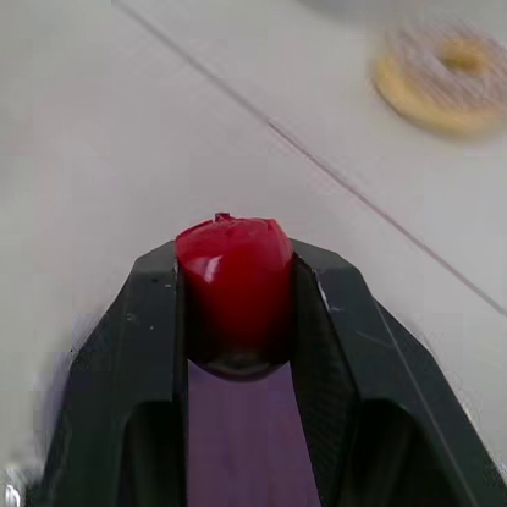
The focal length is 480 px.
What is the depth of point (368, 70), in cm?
32.6
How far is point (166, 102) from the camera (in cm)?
30.8
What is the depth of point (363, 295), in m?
0.070
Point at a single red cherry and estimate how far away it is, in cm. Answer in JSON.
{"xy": [235, 276], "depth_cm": 7.8}
